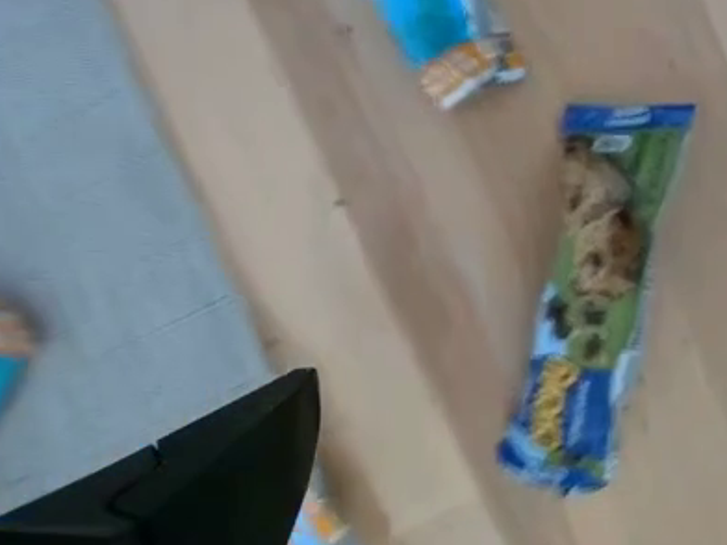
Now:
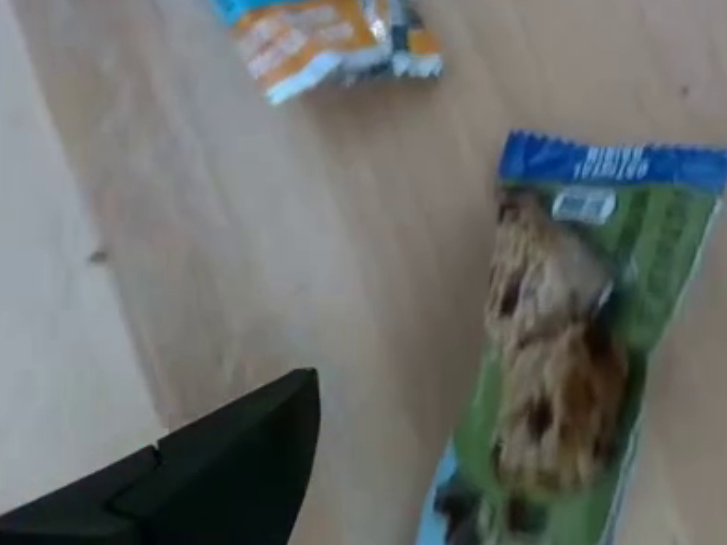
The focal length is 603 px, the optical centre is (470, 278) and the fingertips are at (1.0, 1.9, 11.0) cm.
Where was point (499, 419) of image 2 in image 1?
[574, 265]
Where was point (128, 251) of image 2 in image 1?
[355, 198]
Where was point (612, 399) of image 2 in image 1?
[635, 247]
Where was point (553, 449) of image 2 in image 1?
[605, 277]
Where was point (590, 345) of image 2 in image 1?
[621, 219]
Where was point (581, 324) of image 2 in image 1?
[615, 209]
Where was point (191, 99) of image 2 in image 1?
[380, 107]
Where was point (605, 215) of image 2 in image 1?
[624, 148]
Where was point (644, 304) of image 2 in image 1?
[649, 194]
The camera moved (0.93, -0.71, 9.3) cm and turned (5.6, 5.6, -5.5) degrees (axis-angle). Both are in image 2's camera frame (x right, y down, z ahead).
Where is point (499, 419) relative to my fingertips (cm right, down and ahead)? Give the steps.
Match in image 1: (574, 265)
Lens distortion: small
With the camera's turn undone = (574, 265) rotated by (-5.6, -5.6, 5.5) degrees = (512, 331)
Shift in y = 331 − 419 = -88 px
Pixels from centre = 331 − 278 = 53 px
Depth = (focal length × move down − pixels from centre × move ahead) / shift = (603 × (-0.71) − 53 × 9.3) / (-88) = (-428.13 − 492.9) / (-88) = -921.03 / (-88) = 10.5 cm
Right of the camera = (x − centre x) × depth / focal length = (499 − 470) × 10.5 / 603 = 0.5 cm
Down from the camera = (y − centre y) × depth / focal length = (419 − 278) × 10.5 / 603 = 2.5 cm
Offset = (right, down, depth) − fingertips = (0.5, 2.5, 10.5) − (1.0, 1.9, 11.0) = (-0.5, 0.6, -0.5) cm
Between the fingers? yes
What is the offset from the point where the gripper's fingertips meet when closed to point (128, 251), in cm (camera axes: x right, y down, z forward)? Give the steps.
Match in image 1: (355, 198)
Lens distortion: small
With the camera's turn undone = (355, 198) rotated by (-5.6, -5.6, 5.5) degrees = (300, 243)
Shift in x = 300 − 128 = 172 px
Pixels from centre = 300 − 470 = -170 px
Depth = (focal length × move right − pixels from centre × move ahead) / shift = (603 × 0.93 − (-170) × 9.3) / 172 = (560.79 − (-1581)) / 172 = 2141.79 / 172 = 12.5 cm
Right of the camera = (x − centre x) × depth / focal length = (128 − 470) × 12.5 / 603 = -7.1 cm
Down from the camera = (y − centre y) × depth / focal length = (251 − 278) × 12.5 / 603 = -0.6 cm
Offset = (right, down, depth) − fingertips = (-7.1, -0.6, 12.5) − (1.0, 1.9, 11.0) = (-8.1, -2.5, 1.5) cm
Between the fingers? no
